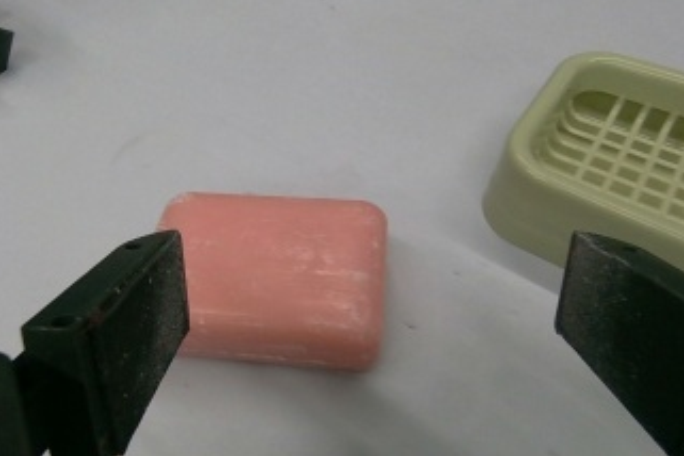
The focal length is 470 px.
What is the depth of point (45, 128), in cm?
23.0
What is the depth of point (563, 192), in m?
0.147
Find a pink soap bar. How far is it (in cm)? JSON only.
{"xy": [282, 254], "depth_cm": 14.3}
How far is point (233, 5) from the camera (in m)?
0.290
